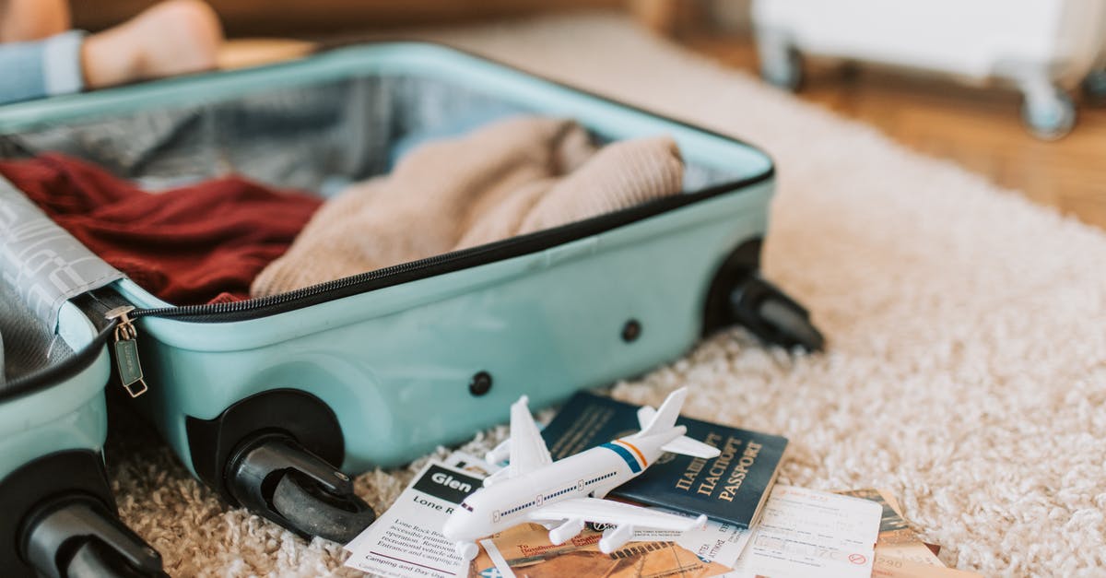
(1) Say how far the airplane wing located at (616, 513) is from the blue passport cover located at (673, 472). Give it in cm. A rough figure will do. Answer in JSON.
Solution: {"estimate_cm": 7}
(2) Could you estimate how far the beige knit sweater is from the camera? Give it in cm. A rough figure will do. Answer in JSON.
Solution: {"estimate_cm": 85}
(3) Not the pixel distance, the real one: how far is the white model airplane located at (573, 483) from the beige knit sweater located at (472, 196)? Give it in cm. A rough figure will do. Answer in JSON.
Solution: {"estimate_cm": 28}
